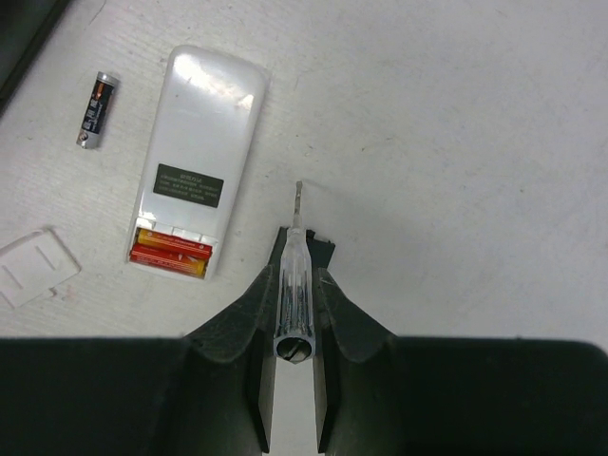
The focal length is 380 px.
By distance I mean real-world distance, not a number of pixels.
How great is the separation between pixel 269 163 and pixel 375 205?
75 mm

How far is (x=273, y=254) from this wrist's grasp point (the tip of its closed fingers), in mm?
95

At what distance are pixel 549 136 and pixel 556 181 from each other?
0.03m

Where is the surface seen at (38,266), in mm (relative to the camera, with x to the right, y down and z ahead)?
(-160, 24, 225)

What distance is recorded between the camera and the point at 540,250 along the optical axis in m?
0.27

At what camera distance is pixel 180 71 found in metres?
0.20

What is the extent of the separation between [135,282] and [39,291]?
0.187ft

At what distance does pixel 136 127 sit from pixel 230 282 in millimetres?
110

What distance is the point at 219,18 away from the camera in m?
0.21

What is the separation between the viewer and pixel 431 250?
26.1 centimetres

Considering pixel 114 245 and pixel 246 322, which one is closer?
pixel 246 322

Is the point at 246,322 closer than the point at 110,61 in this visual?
Yes

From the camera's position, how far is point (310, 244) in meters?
0.24

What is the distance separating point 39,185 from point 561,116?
33.7cm

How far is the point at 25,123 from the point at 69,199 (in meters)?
0.05

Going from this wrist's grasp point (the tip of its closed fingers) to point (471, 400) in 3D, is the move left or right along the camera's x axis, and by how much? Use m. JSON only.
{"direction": "right", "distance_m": 0.017}

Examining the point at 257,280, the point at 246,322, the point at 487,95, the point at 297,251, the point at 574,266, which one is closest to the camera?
the point at 246,322

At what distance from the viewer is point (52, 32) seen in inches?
7.92

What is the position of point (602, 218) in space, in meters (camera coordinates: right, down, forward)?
(0.223, -0.006, 0.274)

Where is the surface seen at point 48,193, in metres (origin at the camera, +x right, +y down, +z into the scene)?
(-0.149, -0.020, 0.218)

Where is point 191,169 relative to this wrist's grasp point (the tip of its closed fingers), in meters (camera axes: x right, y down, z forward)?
(-0.059, -0.051, 0.060)

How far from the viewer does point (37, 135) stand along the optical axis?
21.1cm

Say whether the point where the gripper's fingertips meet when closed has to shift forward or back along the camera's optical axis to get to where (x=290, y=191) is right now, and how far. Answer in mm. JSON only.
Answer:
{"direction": "forward", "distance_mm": 89}

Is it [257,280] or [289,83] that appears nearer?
[257,280]

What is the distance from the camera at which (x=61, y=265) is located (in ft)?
0.74

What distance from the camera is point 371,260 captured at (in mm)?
256

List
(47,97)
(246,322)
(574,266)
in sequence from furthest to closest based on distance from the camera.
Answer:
(574,266), (47,97), (246,322)
